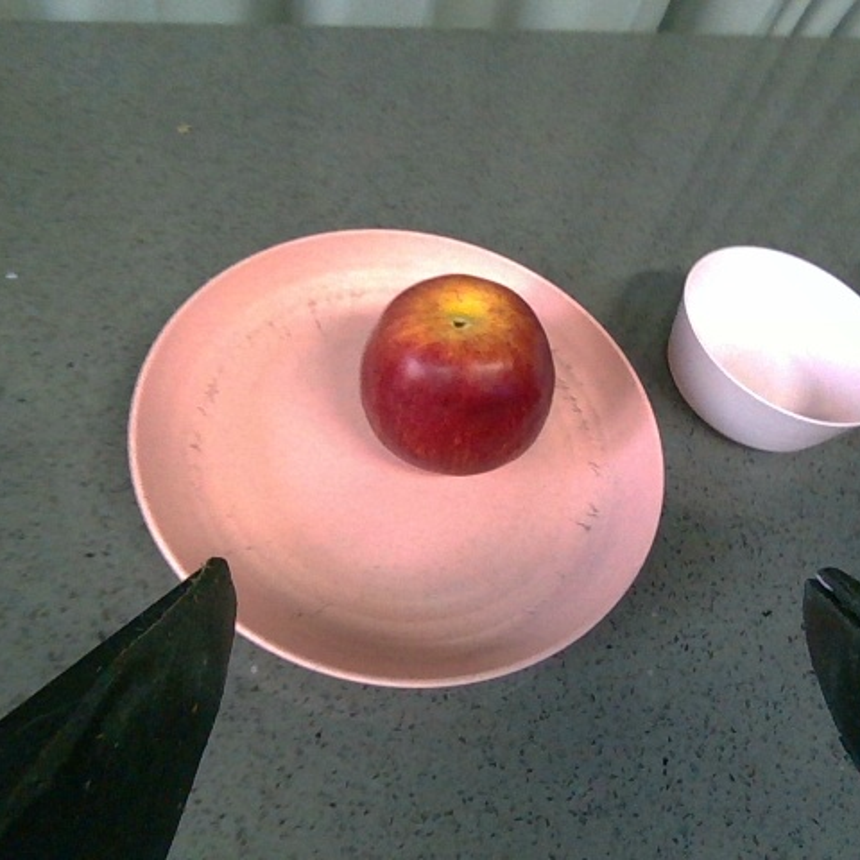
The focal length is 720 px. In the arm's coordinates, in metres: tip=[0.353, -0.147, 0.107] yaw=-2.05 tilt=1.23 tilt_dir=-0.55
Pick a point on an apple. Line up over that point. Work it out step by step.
Apple: at (457, 366)
Going straight down, the gripper lands at: (361, 838)
Gap right in the picture ≈ 0.013 m
Gap up in the picture ≈ 0.140 m
Picture right, in the arm's axes = (cos(yaw), sin(yaw)) = (cos(-2.05), sin(-2.05)) = (-0.461, -0.887)
Picture up, in the arm's axes = (-sin(yaw), cos(yaw)) = (0.887, -0.461)
Move = gap right × picture right + gap up × picture up = 0.013 × (-0.461, -0.887) + 0.140 × (0.887, -0.461) = (0.118, -0.076) m
Goal = tip + move = (0.353, -0.147) + (0.118, -0.076) = (0.471, -0.223) m
Length of the move = √(0.118² + (-0.076)²) = 0.140 m
Already lined up (within 0.02 m)? 0.140 ≥ 0.02, so no
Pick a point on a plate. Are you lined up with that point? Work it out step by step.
Plate: at (393, 574)
Going straight down, the gripper lands at: (361, 838)
Gap right in the picture ≈ 0.004 m
Gap up in the picture ≈ 0.092 m
Picture right, in the arm's axes = (cos(yaw), sin(yaw)) = (cos(-2.05), sin(-2.05)) = (-0.461, -0.887)
Picture up, in the arm's axes = (-sin(yaw), cos(yaw)) = (0.887, -0.461)
Move = gap right × picture right + gap up × picture up = 0.004 × (-0.461, -0.887) + 0.092 × (0.887, -0.461) = (0.080, -0.046) m
Goal = tip + move = (0.353, -0.147) + (0.080, -0.046) = (0.433, -0.193) m
Length of the move = √(0.080² + (-0.046)²) = 0.092 m
Lined up (within 0.02 m)? 0.092 ≥ 0.02, so no
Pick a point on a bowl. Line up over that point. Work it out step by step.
Bowl: at (783, 359)
Going straight down, the gripper lands at: (361, 838)
Gap right in the picture ≈ 0.216 m
Gap up in the picture ≈ 0.245 m
Picture right, in the arm's axes = (cos(yaw), sin(yaw)) = (cos(-2.05), sin(-2.05)) = (-0.461, -0.887)
Picture up, in the arm's axes = (-sin(yaw), cos(yaw)) = (0.887, -0.461)
Move = gap right × picture right + gap up × picture up = 0.216 × (-0.461, -0.887) + 0.245 × (0.887, -0.461) = (0.118, -0.305) m
Goal = tip + move = (0.353, -0.147) + (0.118, -0.305) = (0.471, -0.452) m
Length of the move = √(0.118² + (-0.305)²) = 0.327 m
Already lined up (within 0.02 m)? 0.327 ≥ 0.02, so no
